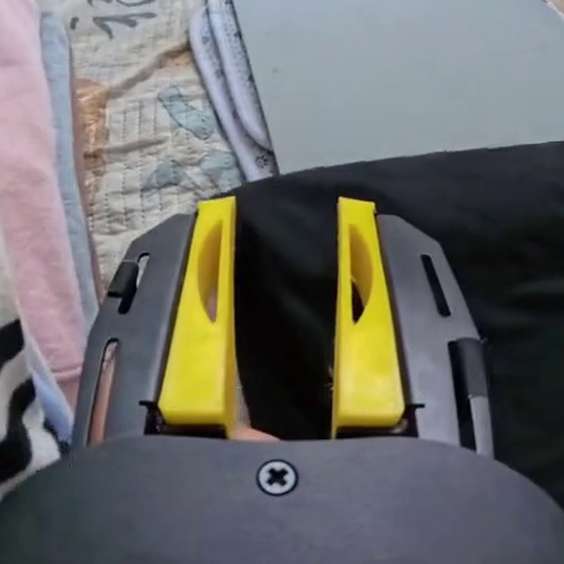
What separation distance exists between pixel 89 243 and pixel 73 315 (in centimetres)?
7.7

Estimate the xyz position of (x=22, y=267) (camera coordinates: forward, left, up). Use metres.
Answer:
(0.158, 0.132, 0.000)

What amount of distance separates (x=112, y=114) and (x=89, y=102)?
3.9 centimetres

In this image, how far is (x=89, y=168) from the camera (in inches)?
11.71

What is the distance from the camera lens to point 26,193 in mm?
163

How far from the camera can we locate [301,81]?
0.294m

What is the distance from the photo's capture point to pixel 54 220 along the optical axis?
17.8 cm

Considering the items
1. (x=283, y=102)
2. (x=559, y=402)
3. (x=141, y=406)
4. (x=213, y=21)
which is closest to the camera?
(x=141, y=406)

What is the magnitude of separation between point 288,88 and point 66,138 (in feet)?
0.650

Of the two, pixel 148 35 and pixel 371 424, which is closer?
pixel 371 424

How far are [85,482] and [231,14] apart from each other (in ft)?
1.429

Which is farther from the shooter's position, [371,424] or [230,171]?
[230,171]

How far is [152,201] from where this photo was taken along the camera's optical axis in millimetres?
287

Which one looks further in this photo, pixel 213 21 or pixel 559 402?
pixel 213 21

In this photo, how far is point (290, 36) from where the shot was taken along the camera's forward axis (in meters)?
0.313

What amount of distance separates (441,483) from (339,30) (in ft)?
1.324

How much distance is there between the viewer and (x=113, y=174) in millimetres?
293

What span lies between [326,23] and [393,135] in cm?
16.8

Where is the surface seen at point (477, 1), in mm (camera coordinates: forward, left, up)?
(354, -282, 374)

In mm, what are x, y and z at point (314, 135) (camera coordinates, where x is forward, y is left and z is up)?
(277, -27, 119)

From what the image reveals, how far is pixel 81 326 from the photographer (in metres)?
0.191

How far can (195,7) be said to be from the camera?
36.0cm

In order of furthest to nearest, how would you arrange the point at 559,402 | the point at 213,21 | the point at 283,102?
1. the point at 213,21
2. the point at 283,102
3. the point at 559,402
